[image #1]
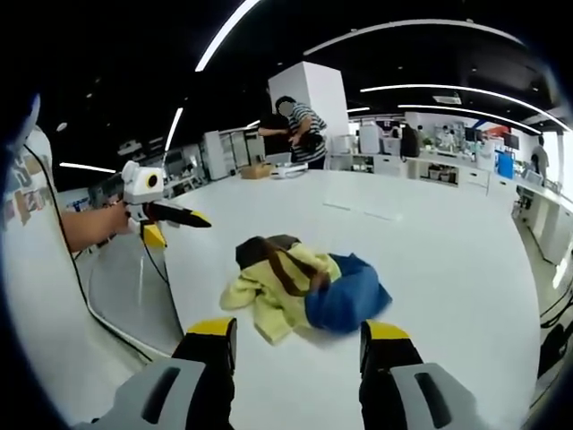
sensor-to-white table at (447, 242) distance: 35.1cm
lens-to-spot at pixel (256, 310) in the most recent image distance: 28.2cm
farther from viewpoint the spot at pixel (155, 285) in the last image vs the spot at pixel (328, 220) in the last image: The spot at pixel (328, 220) in the last image
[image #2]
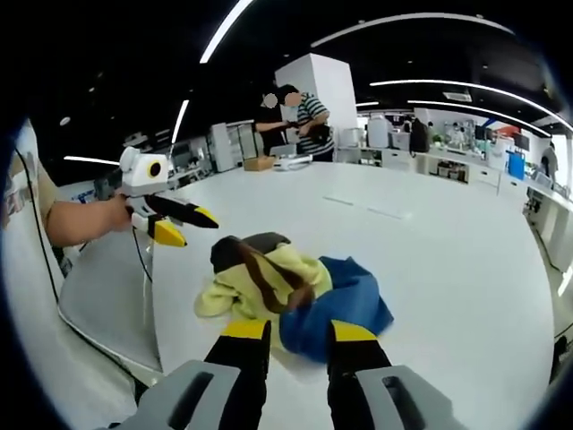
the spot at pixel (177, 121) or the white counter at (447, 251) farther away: The spot at pixel (177, 121)
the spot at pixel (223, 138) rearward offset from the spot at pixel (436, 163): 168.3cm
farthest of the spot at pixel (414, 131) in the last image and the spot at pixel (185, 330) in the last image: The spot at pixel (414, 131) in the last image
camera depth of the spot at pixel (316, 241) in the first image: 45.4cm
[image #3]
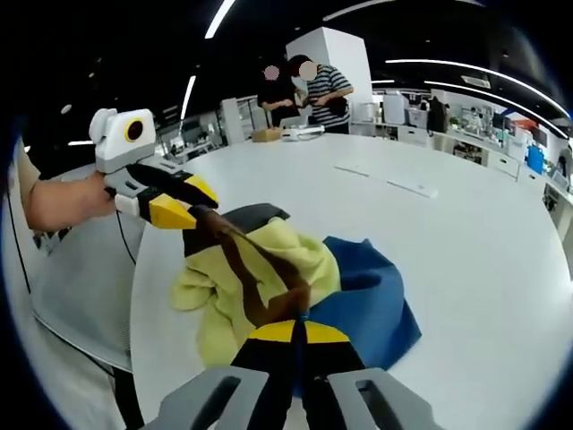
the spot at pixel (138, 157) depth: 15.9cm
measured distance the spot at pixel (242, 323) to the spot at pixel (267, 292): 3.8cm
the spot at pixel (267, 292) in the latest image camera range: 16.5cm
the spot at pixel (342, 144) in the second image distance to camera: 258.6cm
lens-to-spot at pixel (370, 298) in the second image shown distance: 20.9cm
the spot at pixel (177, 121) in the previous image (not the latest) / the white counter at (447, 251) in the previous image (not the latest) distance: 622.2cm
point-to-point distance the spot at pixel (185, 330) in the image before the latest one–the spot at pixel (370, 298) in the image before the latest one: 25.9cm
